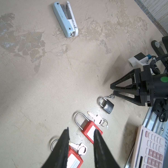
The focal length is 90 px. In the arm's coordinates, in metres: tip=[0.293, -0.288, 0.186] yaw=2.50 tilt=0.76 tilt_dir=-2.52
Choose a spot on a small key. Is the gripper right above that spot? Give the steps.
Small key: pixel (108, 96)
Spot straight below the gripper: (62, 117)
Gap right in the picture ≈ 0.145 m
Gap up in the picture ≈ 0.055 m
Picture right, in the arm's axes = (cos(yaw), sin(yaw)) = (cos(2.50), sin(2.50)) = (-0.801, 0.598)
Picture up, in the arm's axes = (-sin(yaw), cos(yaw)) = (-0.598, -0.801)
Move = gap right × picture right + gap up × picture up = 0.145 × (-0.801, 0.598) + 0.055 × (-0.598, -0.801) = (-0.149, 0.043) m
Target = tip + move = (0.293, -0.288) + (-0.149, 0.043) = (0.144, -0.245) m
Length of the move = √((-0.149)² + 0.043²) = 0.155 m
Lined up (within 0.02 m)? 0.155 ≥ 0.02, so no
